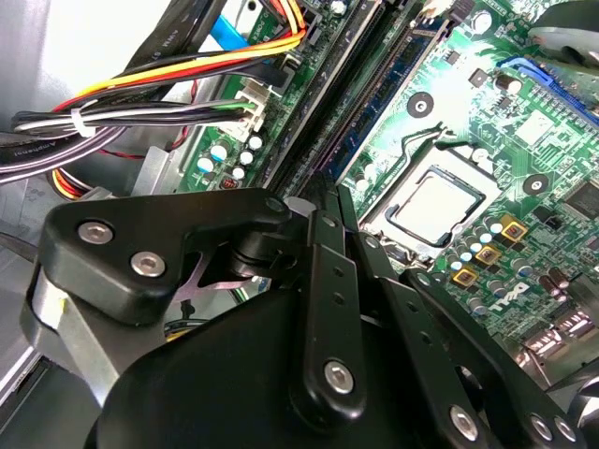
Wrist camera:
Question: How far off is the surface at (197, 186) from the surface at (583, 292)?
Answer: 22.5 centimeters

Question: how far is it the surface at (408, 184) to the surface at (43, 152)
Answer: 15.3 centimeters

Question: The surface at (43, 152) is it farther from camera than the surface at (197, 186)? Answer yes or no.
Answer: No

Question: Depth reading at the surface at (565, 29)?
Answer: 11.0 centimeters

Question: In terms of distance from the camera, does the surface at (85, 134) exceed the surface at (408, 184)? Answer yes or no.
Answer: No

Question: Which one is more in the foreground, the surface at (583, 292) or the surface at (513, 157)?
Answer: The surface at (513, 157)

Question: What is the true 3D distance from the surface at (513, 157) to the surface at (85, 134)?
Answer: 18.4 centimeters

